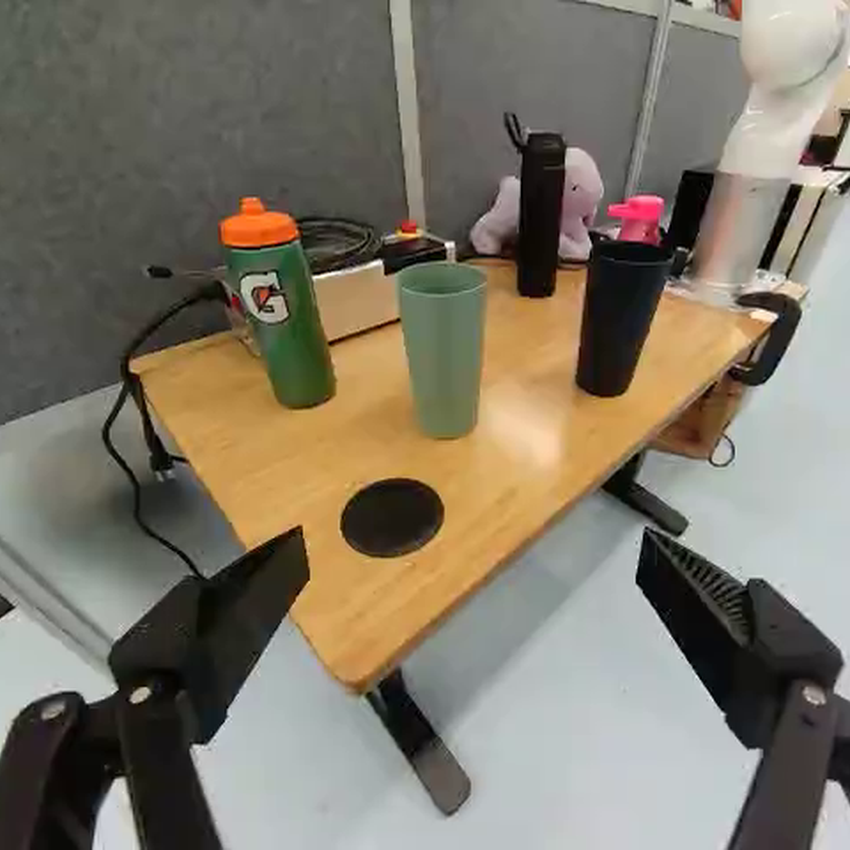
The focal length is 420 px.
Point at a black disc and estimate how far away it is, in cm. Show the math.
Position in the image: (394, 517)
Opposite edges: (340, 518), (443, 518)
Size in pixels = 443 - 340 = 103 px
Actual size ≈ 9.1 cm
Depth = focal length × actual size / size in pixels = 420 × 9.1 / 103 = 37.1 cm
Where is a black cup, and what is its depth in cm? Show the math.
Position in the image: (618, 317)
Opposite edges: (612, 396), (632, 242)
Size in pixels = √((632 - 612)² + (396 - 242)²) = 155 px
Actual size ≈ 18.0 cm
Depth = focal length × actual size / size in pixels = 420 × 18.0 / 155 = 48.8 cm
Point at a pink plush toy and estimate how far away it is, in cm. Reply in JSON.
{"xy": [583, 199], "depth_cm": 82.6}
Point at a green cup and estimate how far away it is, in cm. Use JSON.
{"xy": [447, 347], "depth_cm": 39.3}
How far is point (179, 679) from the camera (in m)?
0.108
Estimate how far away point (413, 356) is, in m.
0.413
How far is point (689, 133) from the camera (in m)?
1.451
